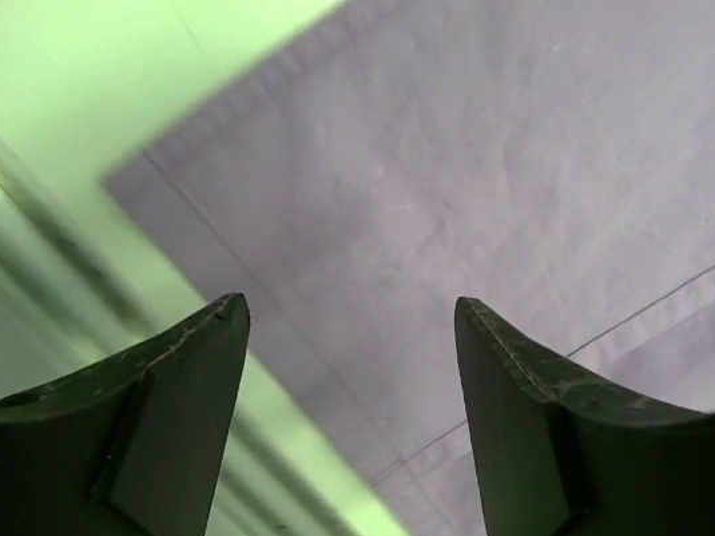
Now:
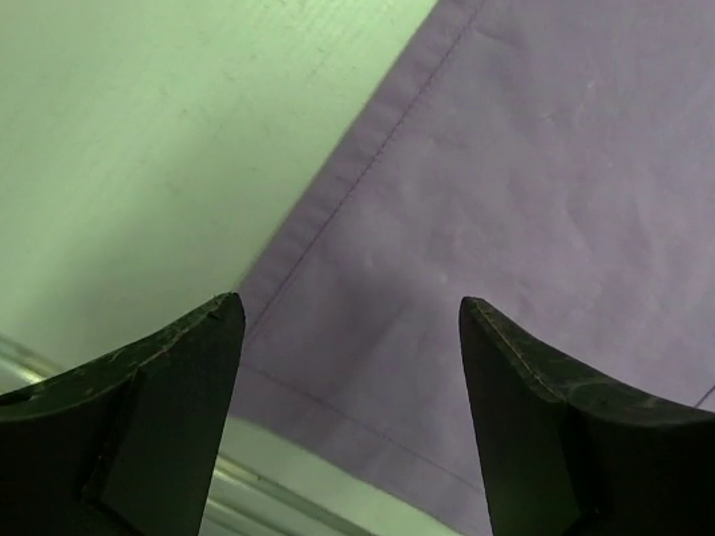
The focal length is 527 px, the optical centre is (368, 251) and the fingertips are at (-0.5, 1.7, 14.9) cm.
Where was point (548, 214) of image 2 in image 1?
[486, 148]
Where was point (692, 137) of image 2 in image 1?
[619, 129]
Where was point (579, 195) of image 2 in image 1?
[517, 142]
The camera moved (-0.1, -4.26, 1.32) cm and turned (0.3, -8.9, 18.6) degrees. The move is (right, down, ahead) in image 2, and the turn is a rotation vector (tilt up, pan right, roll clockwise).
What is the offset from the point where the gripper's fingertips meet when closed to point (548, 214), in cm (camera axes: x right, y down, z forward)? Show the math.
Same point in image 1: (486, 148)
Lens distortion: small
Corrected for the turn = (486, 148) rotated by (-0.3, 8.9, -18.6) degrees = (533, 99)
Shift in y = 99 - 214 = -115 px
Pixels from centre = 99 - 251 = -152 px
Depth = (focal length × move down - pixels from centre × move ahead) / shift = (527 × (-4.26) - (-152) × 1.32) / (-115) = (-2245.02 - (-200.64)) / (-115) = -2044.38 / (-115) = 17.8 cm
Right of the camera = (x - centre x) × depth / focal length = (548 - 368) × 17.8 / 527 = 6.1 cm
Down from the camera = (y - centre y) × depth / focal length = (214 - 251) × 17.8 / 527 = -1.2 cm
Offset = (right, down, depth) - fingertips = (6.1, -1.2, 17.8) - (-0.5, 1.7, 14.9) = (6.6, -2.9, 2.9) cm
Would the fingertips close on that exact spot? no
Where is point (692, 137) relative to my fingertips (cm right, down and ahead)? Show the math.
Same point in image 1: (619, 129)
Lens distortion: small
Corrected for the turn = (619, 129) rotated by (-0.3, 8.9, -18.6) degrees = (668, 28)
Shift in y = 28 - 137 = -109 px
Pixels from centre = 28 - 251 = -223 px
Depth = (focal length × move down - pixels from centre × move ahead) / shift = (527 × (-4.26) - (-223) × 1.32) / (-109) = (-2245.02 - (-294.36)) / (-109) = -1950.66 / (-109) = 17.9 cm
Right of the camera ≈ 11.2 cm
Down from the camera ≈ -3.9 cm
Offset = (right, down, depth) - fingertips = (11.2, -3.9, 17.9) - (-0.5, 1.7, 14.9) = (11.7, -5.6, 3.0) cm
Would the fingertips close on that exact spot? no
